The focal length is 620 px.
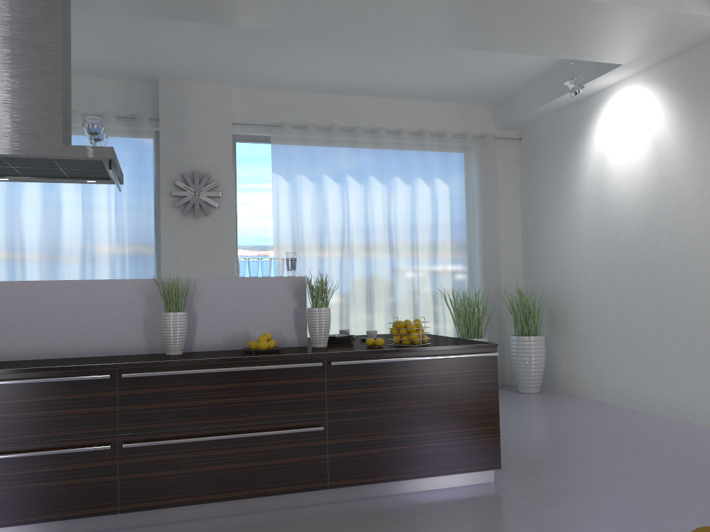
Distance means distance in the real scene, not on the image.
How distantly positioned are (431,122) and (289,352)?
4826 millimetres

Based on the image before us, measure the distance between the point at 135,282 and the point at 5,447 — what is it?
3.61ft

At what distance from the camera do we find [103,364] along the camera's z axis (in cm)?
319

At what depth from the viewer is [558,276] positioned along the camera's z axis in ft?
23.4

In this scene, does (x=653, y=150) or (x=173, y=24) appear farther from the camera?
(x=653, y=150)

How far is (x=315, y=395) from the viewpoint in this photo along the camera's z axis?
11.5 ft

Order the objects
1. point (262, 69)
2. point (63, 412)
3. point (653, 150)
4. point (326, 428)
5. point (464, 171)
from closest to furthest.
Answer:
point (63, 412) → point (326, 428) → point (653, 150) → point (262, 69) → point (464, 171)

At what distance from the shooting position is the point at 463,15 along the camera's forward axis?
457 cm

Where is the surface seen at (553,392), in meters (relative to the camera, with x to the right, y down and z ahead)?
(2.26, 1.44, 7.12)

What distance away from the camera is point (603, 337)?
21.0 feet

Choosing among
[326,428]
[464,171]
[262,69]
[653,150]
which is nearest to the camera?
[326,428]

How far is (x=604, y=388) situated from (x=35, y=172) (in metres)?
5.53

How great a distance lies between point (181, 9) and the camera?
14.4 ft

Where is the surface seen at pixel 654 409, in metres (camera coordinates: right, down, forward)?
(2.76, 1.32, 5.76)

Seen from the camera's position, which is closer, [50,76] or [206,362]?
[206,362]

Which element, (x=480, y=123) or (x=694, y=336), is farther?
(x=480, y=123)

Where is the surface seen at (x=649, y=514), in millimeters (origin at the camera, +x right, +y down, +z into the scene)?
(1527, 1289, 3240)

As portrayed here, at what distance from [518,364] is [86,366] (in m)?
5.08

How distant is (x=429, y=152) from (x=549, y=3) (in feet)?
10.2

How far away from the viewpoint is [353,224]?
23.6 feet

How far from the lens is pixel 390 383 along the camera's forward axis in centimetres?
362

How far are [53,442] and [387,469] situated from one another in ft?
5.84

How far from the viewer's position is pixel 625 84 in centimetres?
608
